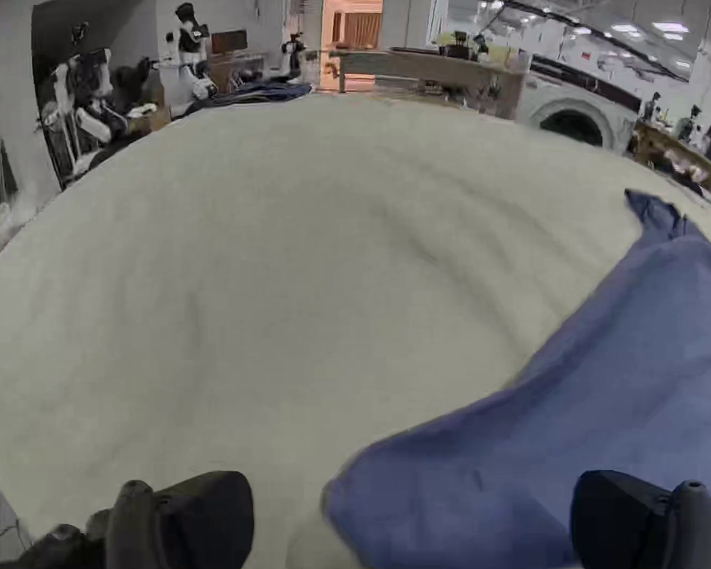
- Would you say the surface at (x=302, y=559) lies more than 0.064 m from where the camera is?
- Yes
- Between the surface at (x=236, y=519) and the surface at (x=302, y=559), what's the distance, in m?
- Somewhere around 0.052 m.
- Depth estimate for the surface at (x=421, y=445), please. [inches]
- 4.9 in from the camera.
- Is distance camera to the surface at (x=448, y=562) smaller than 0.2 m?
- Yes
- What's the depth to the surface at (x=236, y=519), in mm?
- About 69 mm.
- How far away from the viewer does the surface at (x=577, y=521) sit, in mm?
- I'd estimate 55 mm.
